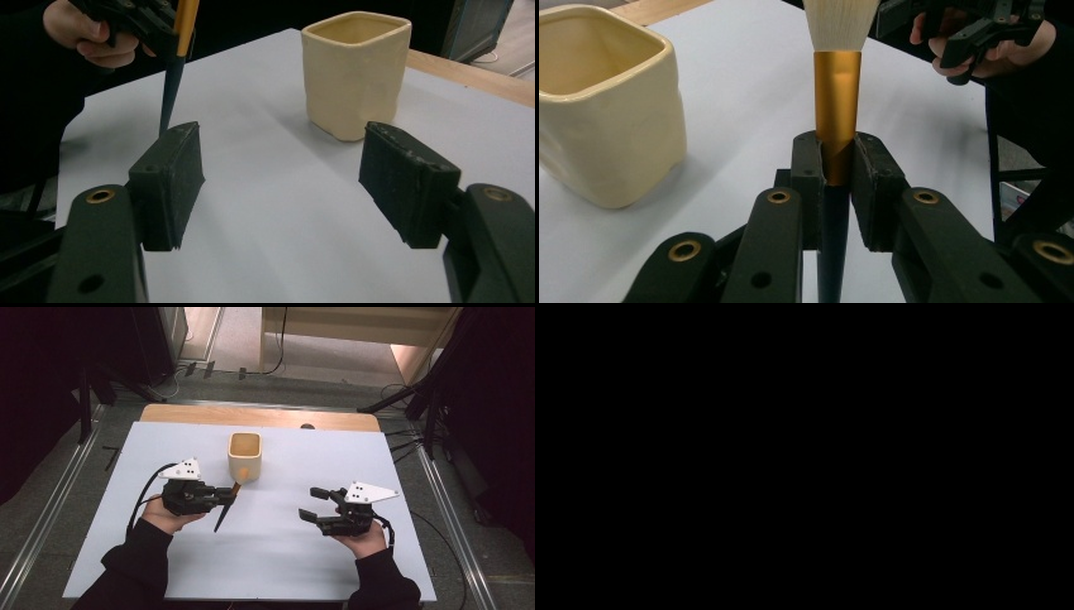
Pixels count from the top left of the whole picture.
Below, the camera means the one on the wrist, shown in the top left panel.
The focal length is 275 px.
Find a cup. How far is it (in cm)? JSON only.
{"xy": [356, 76], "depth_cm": 24.5}
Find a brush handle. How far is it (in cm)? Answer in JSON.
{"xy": [172, 82], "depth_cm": 22.6}
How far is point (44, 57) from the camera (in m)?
0.268
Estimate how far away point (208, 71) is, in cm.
50.7
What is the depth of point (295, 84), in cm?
42.1
